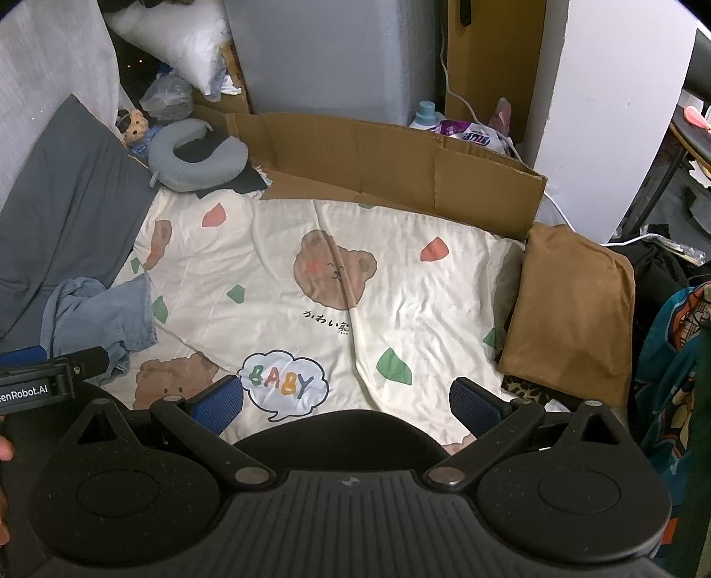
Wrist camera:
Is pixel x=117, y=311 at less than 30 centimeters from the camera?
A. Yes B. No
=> B
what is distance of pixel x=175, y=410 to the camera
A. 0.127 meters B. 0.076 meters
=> B
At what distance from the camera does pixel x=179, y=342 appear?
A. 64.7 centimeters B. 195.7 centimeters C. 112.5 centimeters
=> A
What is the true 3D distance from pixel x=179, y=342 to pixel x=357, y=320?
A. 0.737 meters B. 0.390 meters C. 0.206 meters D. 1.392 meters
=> B
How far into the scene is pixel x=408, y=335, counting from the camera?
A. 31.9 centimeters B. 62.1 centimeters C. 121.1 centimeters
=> B
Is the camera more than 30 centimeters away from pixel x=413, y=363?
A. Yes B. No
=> A
